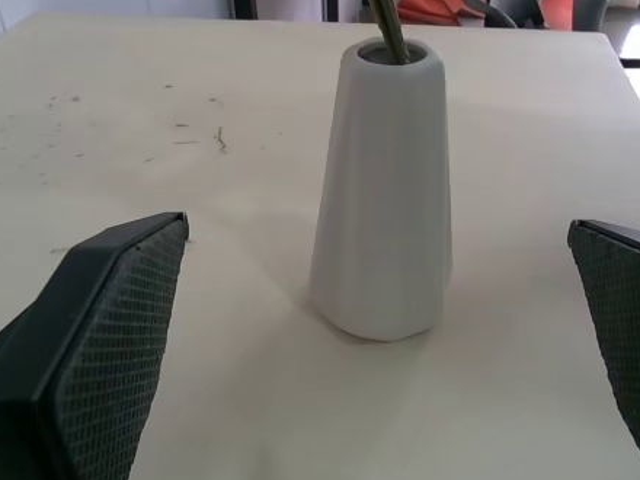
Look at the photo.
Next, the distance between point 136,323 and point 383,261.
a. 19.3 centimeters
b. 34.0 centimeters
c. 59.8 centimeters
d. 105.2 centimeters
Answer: a
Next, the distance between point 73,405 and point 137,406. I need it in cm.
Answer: 1.8 centimeters
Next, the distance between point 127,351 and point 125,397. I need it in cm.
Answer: 0.6 centimeters
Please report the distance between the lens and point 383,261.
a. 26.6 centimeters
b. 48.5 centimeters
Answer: a
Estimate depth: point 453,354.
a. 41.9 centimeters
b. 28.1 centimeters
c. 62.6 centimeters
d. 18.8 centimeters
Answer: b
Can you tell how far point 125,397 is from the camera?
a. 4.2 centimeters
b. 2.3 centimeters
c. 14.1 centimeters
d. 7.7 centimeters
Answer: d
